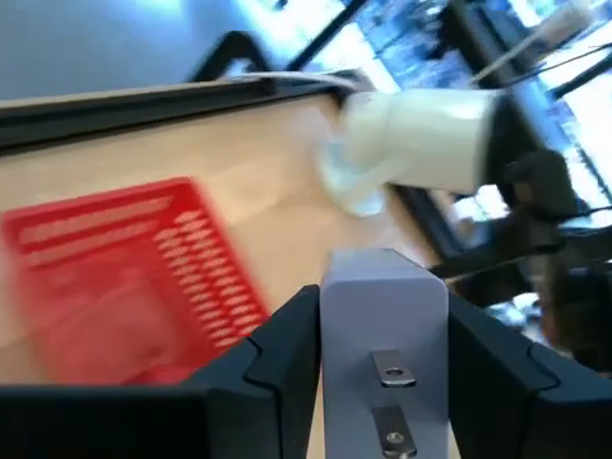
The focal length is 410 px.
- In three-dimensional space, how far apart are the spot at (207, 306) and the lavender block at (385, 318), in millimeters? Digits only.
= 214
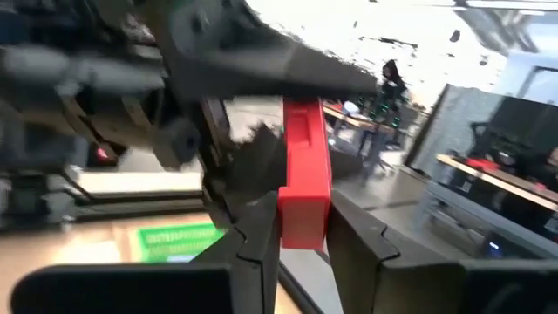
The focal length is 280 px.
- In three-dimensional space, how far apart are the spot at (498, 130) and the held red block at (304, 182), in millimeters? Digits only.
= 4025
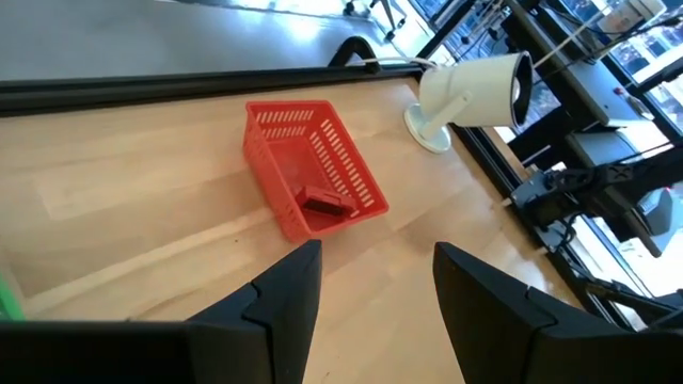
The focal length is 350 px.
- In three-dimensional space, how far apart are the red basket at (312, 166) and the spot at (439, 53), in millimeters? Digits only.
= 2118
